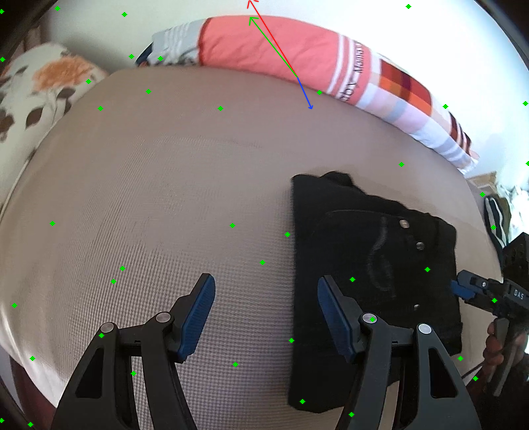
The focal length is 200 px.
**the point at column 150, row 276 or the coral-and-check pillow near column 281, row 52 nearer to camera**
The point at column 150, row 276.

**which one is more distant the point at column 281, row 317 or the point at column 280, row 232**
The point at column 280, row 232.

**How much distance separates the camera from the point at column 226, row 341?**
Around 0.146 meters.

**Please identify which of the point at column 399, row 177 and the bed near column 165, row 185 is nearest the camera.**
The bed near column 165, row 185.

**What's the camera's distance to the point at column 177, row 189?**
Around 0.196 meters.

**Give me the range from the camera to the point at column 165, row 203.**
Around 0.187 meters.

